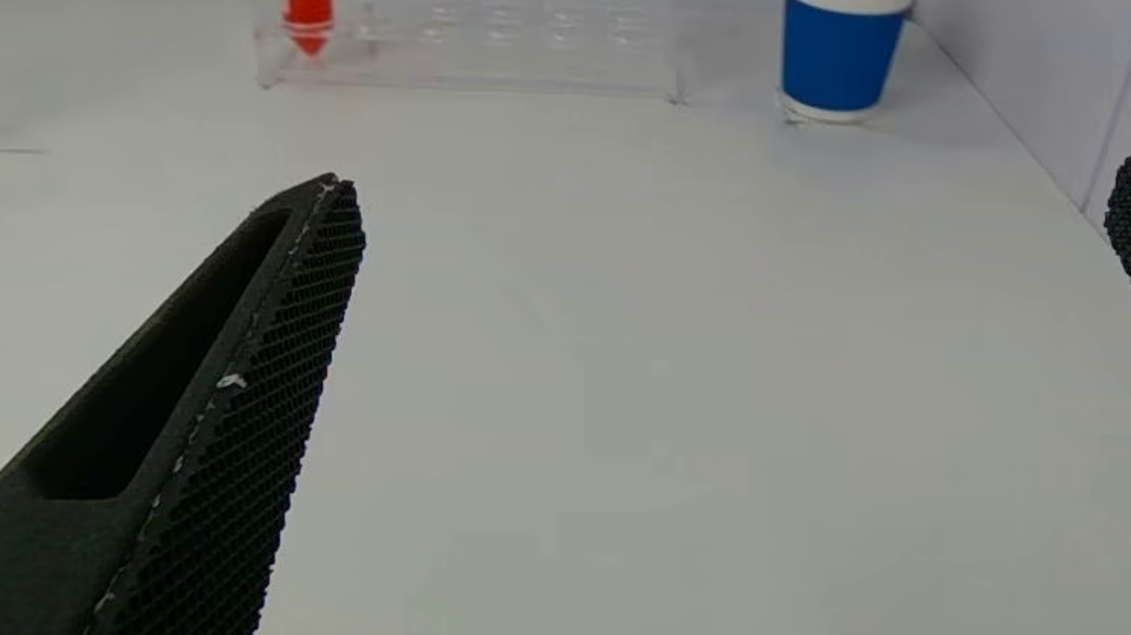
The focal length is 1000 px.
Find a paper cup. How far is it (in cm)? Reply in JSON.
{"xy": [844, 2], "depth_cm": 52.0}
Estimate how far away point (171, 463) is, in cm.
7.9
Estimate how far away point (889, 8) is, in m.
0.53
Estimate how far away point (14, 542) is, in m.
0.07
